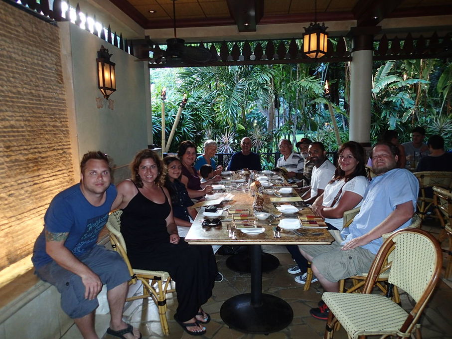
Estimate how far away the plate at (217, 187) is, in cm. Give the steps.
Endpoints: (212, 187), (225, 187)
Actual size ≈ 14.6 cm
Size in pixels = 225 - 212 = 13 px
Focal length ≈ 330 px
Depth = focal length × actual size / size in pixels = 330 × 14.6 / 13 = 370.6 cm
